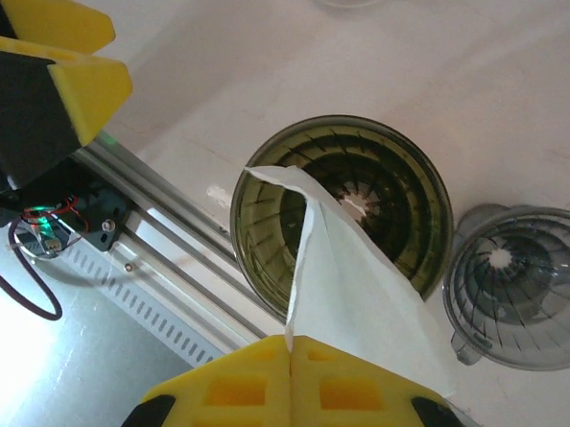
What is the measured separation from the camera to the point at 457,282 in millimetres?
258

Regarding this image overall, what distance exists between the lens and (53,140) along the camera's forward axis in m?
0.160

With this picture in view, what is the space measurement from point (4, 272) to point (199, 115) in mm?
346

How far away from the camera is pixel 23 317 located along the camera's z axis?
481mm

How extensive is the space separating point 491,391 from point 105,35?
417mm

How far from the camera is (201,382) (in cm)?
6.7

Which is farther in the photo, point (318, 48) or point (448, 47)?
point (318, 48)

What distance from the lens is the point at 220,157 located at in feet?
1.209

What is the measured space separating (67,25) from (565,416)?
1.569 ft

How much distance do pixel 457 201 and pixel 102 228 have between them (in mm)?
359

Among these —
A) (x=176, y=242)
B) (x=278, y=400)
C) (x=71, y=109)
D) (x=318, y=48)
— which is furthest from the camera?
(x=176, y=242)

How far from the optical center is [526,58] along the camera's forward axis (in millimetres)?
284

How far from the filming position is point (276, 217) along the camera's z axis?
0.208 metres

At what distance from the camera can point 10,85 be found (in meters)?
0.141

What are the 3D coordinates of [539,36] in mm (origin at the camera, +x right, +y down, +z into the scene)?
(190, -132, 279)

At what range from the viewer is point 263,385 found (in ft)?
0.228

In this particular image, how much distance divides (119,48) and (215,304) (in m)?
0.281

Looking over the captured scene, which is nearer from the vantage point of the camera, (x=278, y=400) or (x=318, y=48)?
(x=278, y=400)

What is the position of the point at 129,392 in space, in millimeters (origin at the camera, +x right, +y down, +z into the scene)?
(-189, 217, 451)

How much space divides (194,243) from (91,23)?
0.216m

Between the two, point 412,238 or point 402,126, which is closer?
point 412,238

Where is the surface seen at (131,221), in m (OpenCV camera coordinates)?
(-0.167, 0.008, 0.412)

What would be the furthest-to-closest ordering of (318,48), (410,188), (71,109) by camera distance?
(318,48)
(410,188)
(71,109)
